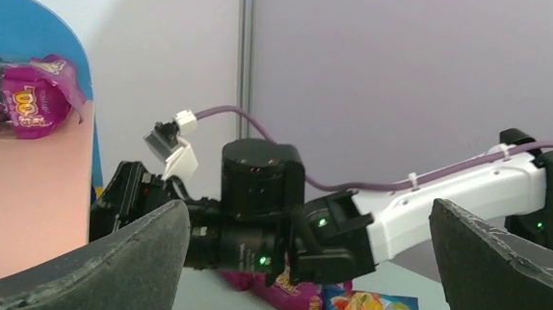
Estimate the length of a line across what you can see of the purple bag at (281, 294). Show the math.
Actual size ≈ 14.3 cm
Endpoints: (253, 284), (321, 309)
Apparent size = √((321 − 253)² + (309 − 284)²) = 72 px
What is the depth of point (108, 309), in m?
0.09
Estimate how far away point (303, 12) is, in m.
0.94
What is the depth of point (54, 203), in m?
0.32
